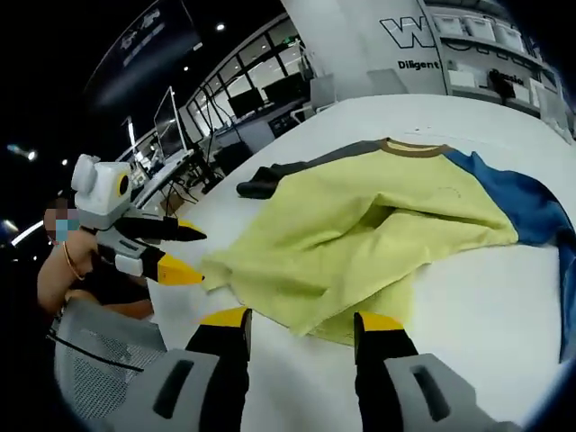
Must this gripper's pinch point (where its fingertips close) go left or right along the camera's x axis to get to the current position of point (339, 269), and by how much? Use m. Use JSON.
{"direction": "right", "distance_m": 0.027}

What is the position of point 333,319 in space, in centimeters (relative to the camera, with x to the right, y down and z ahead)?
(2.8, 7.4, 13.7)

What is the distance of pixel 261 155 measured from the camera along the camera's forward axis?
56.2 cm

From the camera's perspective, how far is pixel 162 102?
1.442 feet

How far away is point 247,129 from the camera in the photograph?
6.679 feet

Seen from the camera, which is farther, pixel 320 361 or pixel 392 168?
pixel 392 168

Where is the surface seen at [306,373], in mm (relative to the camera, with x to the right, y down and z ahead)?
(6, 114, 113)

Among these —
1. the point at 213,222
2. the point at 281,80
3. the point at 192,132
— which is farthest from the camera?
the point at 192,132

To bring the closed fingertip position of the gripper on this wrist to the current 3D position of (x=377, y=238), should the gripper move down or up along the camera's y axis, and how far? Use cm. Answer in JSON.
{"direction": "up", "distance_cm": 4.4}

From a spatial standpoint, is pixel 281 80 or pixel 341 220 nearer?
pixel 341 220

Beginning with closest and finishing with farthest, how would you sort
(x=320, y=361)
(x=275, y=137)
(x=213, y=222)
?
1. (x=320, y=361)
2. (x=213, y=222)
3. (x=275, y=137)

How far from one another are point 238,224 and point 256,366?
225mm

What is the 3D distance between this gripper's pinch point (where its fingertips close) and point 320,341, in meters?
0.037

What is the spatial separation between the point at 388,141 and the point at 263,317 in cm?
36.0

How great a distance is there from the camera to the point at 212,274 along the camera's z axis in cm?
22.8

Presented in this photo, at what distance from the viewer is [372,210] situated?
7.13 inches

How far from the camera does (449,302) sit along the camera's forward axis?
0.105m

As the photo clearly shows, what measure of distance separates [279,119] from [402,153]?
6.652 ft

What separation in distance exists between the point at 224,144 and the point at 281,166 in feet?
8.556

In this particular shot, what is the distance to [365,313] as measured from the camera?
0.317 feet

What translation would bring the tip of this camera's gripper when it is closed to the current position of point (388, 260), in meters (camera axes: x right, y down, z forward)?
(0.059, -0.028, 0.009)

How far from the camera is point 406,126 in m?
0.361

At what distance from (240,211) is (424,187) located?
299 millimetres

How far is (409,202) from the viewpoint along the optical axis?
155mm

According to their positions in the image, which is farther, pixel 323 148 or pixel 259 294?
pixel 323 148

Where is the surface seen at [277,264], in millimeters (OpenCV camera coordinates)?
(-23, 41, 200)

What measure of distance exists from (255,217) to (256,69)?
4324 mm
